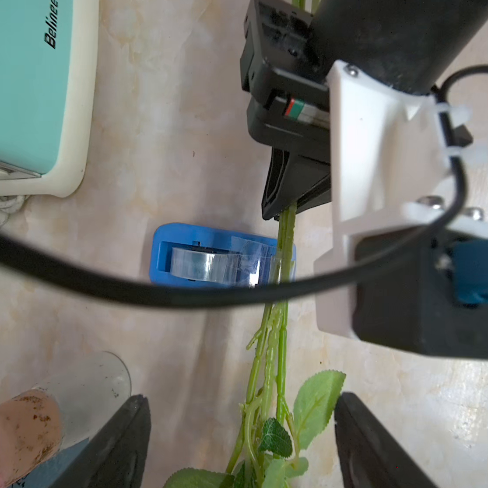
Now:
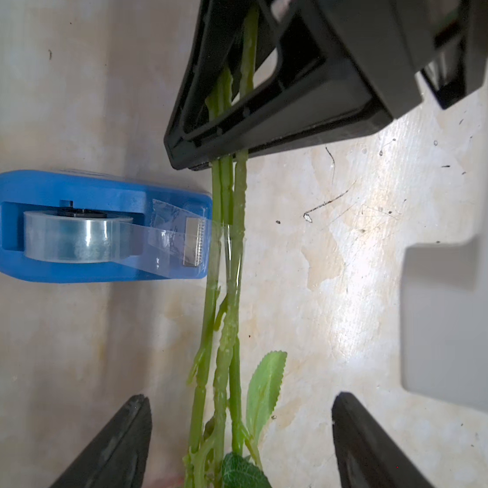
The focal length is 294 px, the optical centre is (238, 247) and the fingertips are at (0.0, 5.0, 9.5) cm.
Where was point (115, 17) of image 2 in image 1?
[234, 128]
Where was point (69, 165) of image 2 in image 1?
[199, 220]
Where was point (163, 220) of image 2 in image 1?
[249, 253]
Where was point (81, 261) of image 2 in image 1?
[200, 279]
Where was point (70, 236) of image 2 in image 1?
[196, 263]
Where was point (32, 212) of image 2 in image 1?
[177, 248]
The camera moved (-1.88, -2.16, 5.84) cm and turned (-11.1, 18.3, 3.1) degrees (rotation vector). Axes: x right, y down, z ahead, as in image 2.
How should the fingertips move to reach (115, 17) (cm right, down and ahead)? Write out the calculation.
Same point in image 1: (234, 128)
Lens distortion: small
Without the rotation = (234, 128) rotated by (11.1, -18.3, -3.1) degrees = (120, 47)
Disparity in y = 47 - 17 = 30 px
Pixels from centre = 47 - 247 = -200 px
Depth = (focal length * move down - pixels from centre * move ahead) / disparity = (294 * (-2.16) - (-200) * 5.84) / 30 = (-635.04 - (-1168)) / 30 = 532.96 / 30 = 17.8 cm
Right of the camera: about -7.5 cm
Down from the camera: about -13.0 cm
Offset = (right, down, depth) - fingertips = (-7.5, -13.0, 17.8) - (0.0, 5.0, 9.5) = (-7.5, -18.0, 8.3) cm
Would closing now pinch that exact spot? no
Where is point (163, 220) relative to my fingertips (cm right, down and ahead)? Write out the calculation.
Same point in image 1: (249, 253)
Lens distortion: small, but non-square pixels can throw off triangulation
Depth by eye: about 16.6 cm
Right of the camera = (x - centre x) * depth / focal length = (163 - 238) * 16.6 / 294 = -4.2 cm
Down from the camera = (y - centre y) * depth / focal length = (220 - 247) * 16.6 / 294 = -1.5 cm
Offset = (right, down, depth) - fingertips = (-4.2, -1.5, 16.6) - (0.0, 5.0, 9.5) = (-4.2, -6.5, 7.1) cm
Would closing now pinch that exact spot? no
